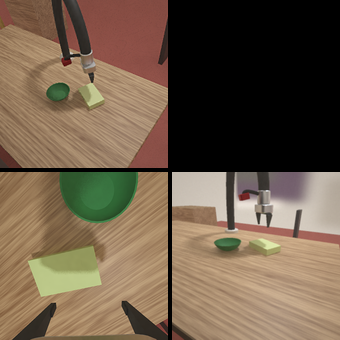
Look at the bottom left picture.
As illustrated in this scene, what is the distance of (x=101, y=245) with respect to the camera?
201 mm

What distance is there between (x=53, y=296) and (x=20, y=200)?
217 millimetres

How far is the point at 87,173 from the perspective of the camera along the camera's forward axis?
0.171 meters

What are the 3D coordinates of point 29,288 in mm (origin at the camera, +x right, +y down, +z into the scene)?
(-129, 78, 232)

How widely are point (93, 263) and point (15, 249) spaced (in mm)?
171

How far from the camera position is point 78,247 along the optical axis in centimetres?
20.5

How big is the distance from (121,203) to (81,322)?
0.932ft

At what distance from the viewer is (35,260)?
0.187 metres

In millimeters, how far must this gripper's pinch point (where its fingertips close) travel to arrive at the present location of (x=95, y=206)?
168

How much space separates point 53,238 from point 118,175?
0.546 ft

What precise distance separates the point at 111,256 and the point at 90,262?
0.054 meters

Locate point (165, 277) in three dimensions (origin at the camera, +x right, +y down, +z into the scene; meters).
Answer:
(0.183, 0.050, 0.208)

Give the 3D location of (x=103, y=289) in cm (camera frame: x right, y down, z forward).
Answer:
(4.5, 7.9, 22.2)

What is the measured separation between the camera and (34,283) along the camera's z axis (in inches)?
8.99

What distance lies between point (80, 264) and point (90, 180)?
0.156m

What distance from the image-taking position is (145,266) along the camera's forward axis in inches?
8.08

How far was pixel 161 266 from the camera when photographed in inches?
8.00

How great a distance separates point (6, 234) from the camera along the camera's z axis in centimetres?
20.8

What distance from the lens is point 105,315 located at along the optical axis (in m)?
0.237
